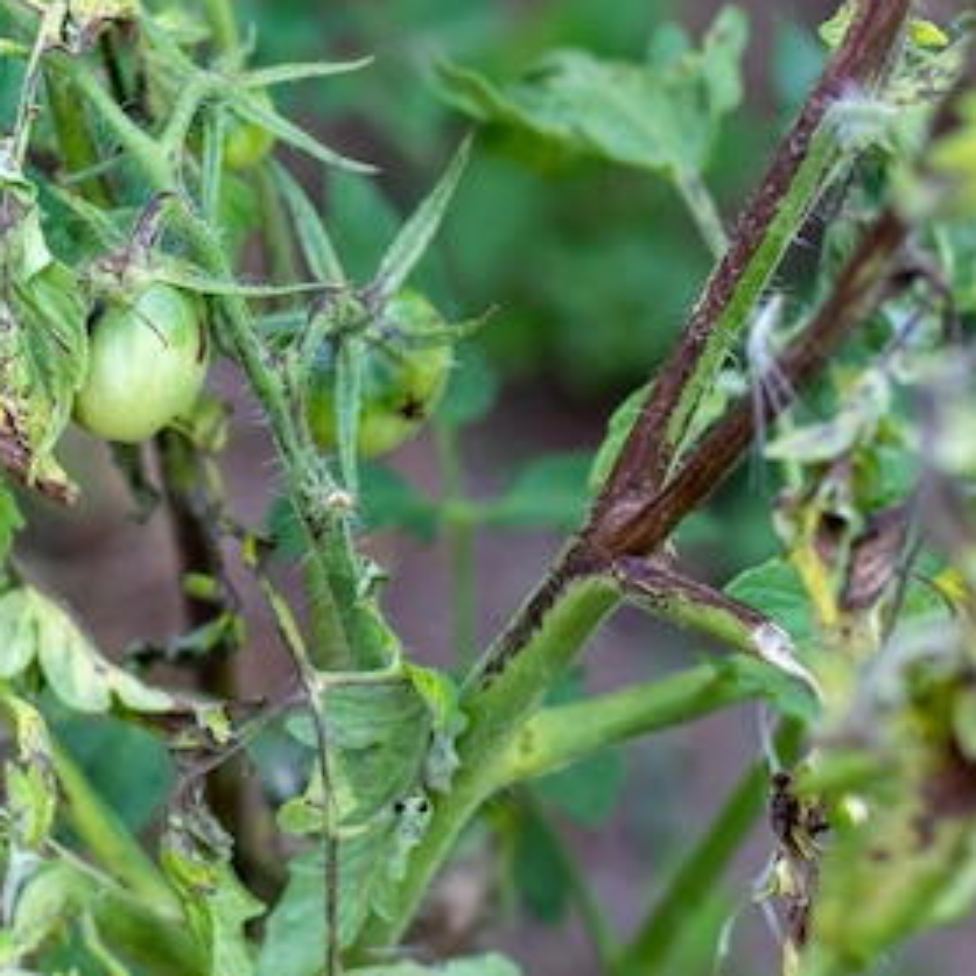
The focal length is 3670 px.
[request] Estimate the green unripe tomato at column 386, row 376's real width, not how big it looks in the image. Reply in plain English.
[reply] The width of the green unripe tomato at column 386, row 376 is 2.3 cm.
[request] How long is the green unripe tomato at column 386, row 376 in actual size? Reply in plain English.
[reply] The longest side of the green unripe tomato at column 386, row 376 is approximately 3.4 cm.
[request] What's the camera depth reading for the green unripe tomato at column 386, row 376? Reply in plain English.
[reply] The z-distance from the camera to the green unripe tomato at column 386, row 376 is 70.3 cm.
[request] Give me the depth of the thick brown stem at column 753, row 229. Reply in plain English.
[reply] The picture puts the thick brown stem at column 753, row 229 at a depth of 61.4 cm.
